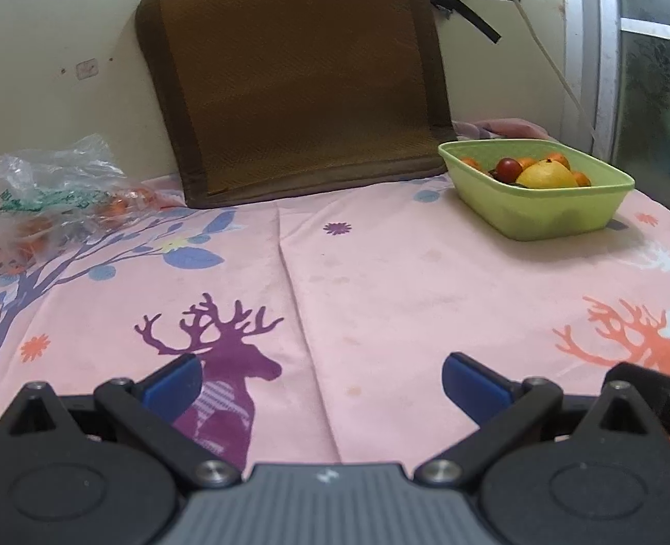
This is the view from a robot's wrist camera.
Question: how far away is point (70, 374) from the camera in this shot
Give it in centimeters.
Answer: Approximately 21.0 cm.

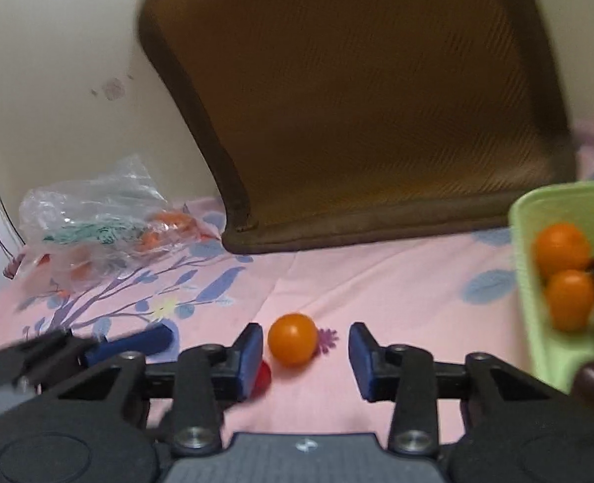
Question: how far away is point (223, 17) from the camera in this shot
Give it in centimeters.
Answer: Approximately 30.6 cm.

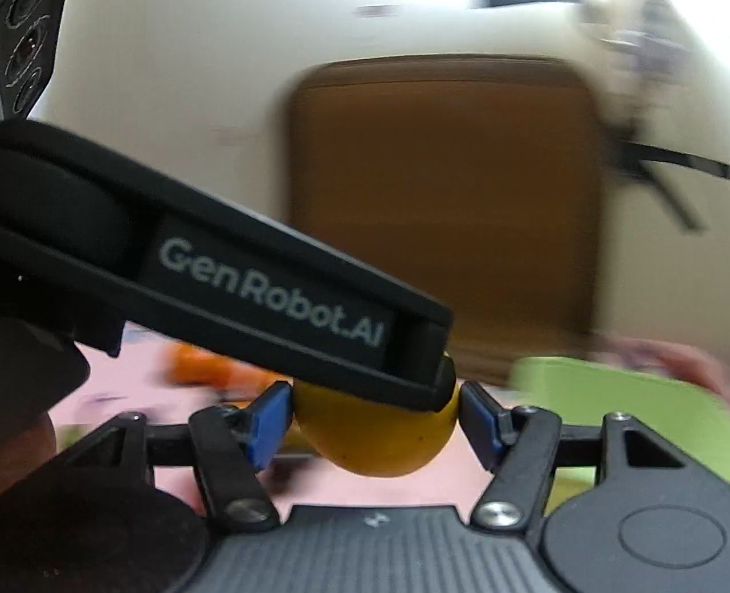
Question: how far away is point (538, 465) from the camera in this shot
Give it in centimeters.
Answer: Approximately 6.9 cm.

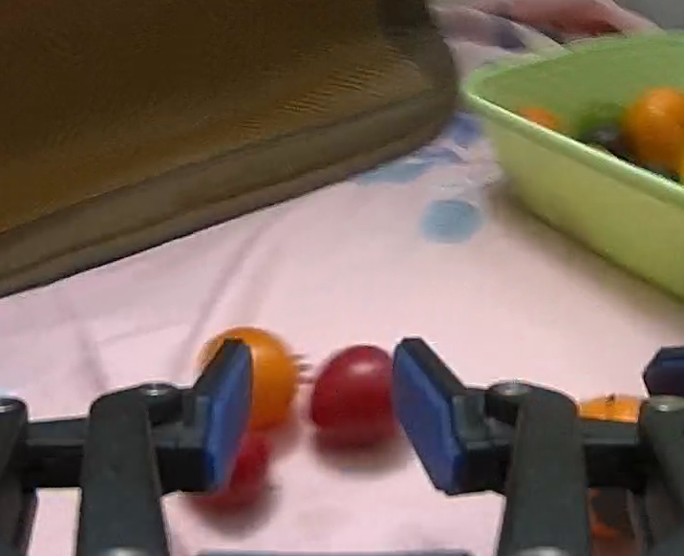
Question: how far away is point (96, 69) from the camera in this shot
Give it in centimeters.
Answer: Approximately 33.4 cm.

